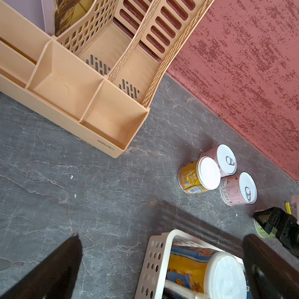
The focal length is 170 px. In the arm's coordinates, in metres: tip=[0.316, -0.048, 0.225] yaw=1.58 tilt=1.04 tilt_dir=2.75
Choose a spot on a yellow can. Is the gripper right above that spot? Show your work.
Yellow can: pixel (191, 178)
Where the gripper would land: (83, 237)
Offset right in the picture ≈ 0.188 m
Offset up in the picture ≈ 0.105 m
Picture right, in the arm's axes = (cos(yaw), sin(yaw)) = (cos(1.58), sin(1.58)) = (-0.009, 1.000)
Picture up, in the arm's axes = (-sin(yaw), cos(yaw)) = (-1.000, -0.009)
Move = offset right × picture right + offset up × picture up = 0.188 × (-0.009, 1.000) + 0.105 × (-1.000, -0.009) = (-0.107, 0.187) m
Target = tip + move = (0.316, -0.048) + (-0.107, 0.187) = (0.209, 0.139) m
Length of the move = √((-0.107)² + 0.187²) = 0.215 m
Lined up (within 0.02 m)? 0.215 ≥ 0.02, so no
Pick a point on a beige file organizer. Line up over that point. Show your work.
Beige file organizer: pixel (64, 85)
Where the gripper would land: (83, 237)
Offset right in the picture ≈ -0.078 m
Offset up in the picture ≈ 0.218 m
Picture right, in the arm's axes = (cos(yaw), sin(yaw)) = (cos(1.58), sin(1.58)) = (-0.009, 1.000)
Picture up, in the arm's axes = (-sin(yaw), cos(yaw)) = (-1.000, -0.009)
Move = offset right × picture right + offset up × picture up = -0.078 × (-0.009, 1.000) + 0.218 × (-1.000, -0.009) = (-0.217, -0.080) m
Target = tip + move = (0.316, -0.048) + (-0.217, -0.080) = (0.099, -0.128) m
Length of the move = √((-0.217)² + (-0.080)²) = 0.231 m
Lined up before moving (within 0.02 m)? 0.231 ≥ 0.02, so no
